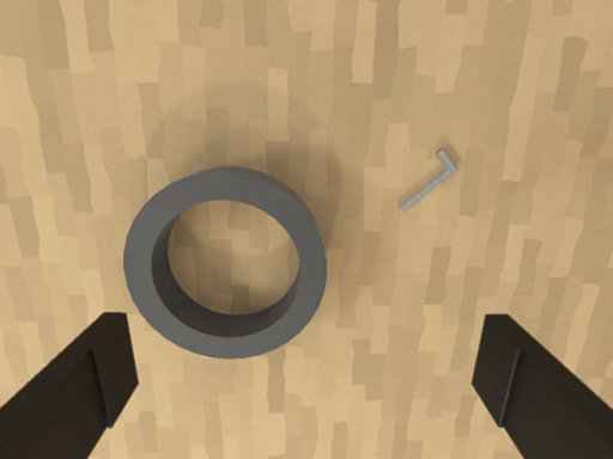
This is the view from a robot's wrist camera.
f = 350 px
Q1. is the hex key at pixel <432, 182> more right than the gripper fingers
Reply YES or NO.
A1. YES

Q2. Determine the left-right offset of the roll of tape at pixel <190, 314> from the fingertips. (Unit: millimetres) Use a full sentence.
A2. The side-to-side move that centers the gripper on the roll of tape at pixel <190, 314> is 64 millimetres to the left.

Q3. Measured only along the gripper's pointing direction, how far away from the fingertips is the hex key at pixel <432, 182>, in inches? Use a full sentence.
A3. Looking down the gripper's axis, the fingertips are behind the hex key at pixel <432, 182> by 4.1 inches.

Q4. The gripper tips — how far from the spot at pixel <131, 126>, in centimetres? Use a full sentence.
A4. The Euclidean distance from the gripper fingertips to the spot at pixel <131, 126> is 15.0 centimetres.

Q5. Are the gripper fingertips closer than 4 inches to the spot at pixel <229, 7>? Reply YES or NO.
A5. NO

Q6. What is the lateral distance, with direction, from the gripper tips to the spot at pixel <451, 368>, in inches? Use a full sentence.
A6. The lateral move that lines the hand up with the spot at pixel <451, 368> is 3.8 inches to the right.

